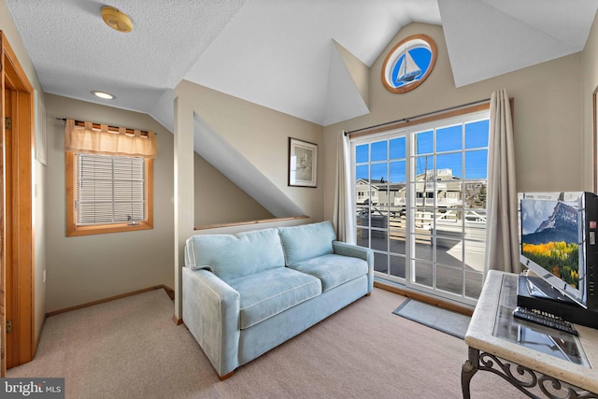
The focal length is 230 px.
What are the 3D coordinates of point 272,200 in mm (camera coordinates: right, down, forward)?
(-410, 14, 3480)

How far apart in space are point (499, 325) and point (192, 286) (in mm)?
1987

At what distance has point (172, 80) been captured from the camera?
80.9 inches

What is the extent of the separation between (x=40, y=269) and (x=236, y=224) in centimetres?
170

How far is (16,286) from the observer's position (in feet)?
5.24

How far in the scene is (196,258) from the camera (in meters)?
1.94

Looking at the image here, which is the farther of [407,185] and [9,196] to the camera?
[407,185]

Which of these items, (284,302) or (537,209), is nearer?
(537,209)

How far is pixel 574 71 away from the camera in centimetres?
177

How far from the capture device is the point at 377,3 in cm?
228

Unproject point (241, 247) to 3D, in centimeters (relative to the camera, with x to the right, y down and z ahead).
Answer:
(-55, 46, 217)

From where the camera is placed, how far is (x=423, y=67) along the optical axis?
2.61 meters

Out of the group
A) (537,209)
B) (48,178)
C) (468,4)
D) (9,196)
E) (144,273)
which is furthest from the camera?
(144,273)

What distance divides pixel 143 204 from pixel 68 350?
1616 millimetres

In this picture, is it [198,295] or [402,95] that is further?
[402,95]

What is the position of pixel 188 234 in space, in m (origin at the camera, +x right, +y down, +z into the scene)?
(-1.08, 0.34, 2.21)

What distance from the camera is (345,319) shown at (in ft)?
7.39

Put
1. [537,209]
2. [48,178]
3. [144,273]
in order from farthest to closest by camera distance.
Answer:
[144,273] → [48,178] → [537,209]

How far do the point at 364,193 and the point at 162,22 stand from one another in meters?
2.76

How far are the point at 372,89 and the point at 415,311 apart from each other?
8.86ft

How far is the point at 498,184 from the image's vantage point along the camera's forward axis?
2.03 metres

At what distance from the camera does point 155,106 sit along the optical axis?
2.62m

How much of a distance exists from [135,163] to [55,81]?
1.02 m
